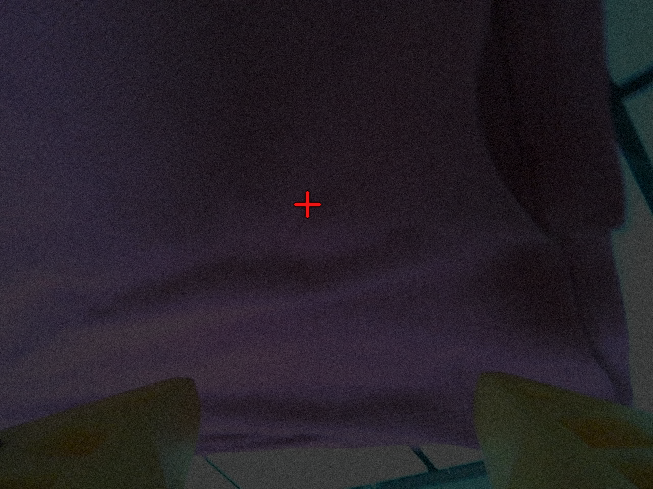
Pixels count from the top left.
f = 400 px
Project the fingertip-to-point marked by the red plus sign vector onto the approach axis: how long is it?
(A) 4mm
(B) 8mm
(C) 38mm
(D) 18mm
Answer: (C)
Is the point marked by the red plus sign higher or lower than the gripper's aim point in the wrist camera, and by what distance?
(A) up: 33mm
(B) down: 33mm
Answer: (A)
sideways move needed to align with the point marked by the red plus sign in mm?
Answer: Left: 7mm
